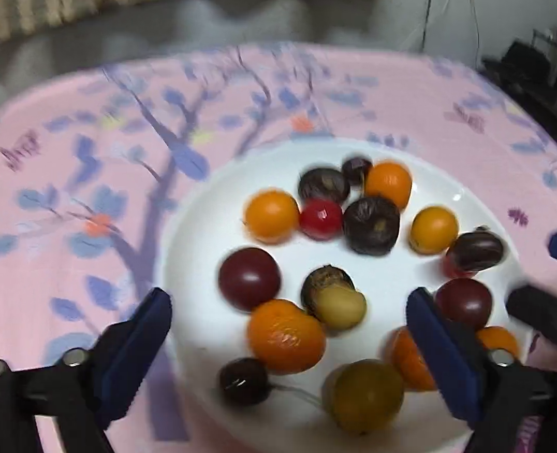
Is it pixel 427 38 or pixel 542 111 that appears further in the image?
pixel 427 38

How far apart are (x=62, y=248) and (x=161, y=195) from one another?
0.099 meters

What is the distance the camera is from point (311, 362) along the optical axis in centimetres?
15.4

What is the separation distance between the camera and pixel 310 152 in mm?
272

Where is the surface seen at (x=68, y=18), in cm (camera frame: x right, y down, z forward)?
(-49.2, -46.5, 49.4)

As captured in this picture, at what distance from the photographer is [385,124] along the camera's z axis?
0.357 m

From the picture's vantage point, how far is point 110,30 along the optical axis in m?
0.693

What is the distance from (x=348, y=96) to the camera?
395 millimetres

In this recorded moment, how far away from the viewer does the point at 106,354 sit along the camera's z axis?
2.83 inches

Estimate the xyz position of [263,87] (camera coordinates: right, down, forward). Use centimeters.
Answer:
(-2.1, -17.7, 38.2)

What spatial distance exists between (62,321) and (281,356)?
15.6 cm

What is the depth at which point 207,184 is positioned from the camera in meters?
0.233

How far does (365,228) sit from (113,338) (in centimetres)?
17.4

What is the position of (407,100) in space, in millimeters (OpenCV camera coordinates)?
(185, -178, 405)

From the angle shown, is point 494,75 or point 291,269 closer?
point 291,269

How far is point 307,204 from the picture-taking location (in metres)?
0.229

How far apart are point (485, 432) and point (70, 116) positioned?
0.470 m

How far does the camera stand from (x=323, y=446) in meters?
0.129

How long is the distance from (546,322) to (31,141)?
490 millimetres

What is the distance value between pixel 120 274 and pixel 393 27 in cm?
107.1

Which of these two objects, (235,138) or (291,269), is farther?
(235,138)

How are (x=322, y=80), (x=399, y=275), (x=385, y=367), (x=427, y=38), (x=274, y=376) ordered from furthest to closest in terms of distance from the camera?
(x=427, y=38)
(x=322, y=80)
(x=399, y=275)
(x=274, y=376)
(x=385, y=367)

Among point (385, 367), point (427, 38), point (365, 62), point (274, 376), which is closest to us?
point (385, 367)
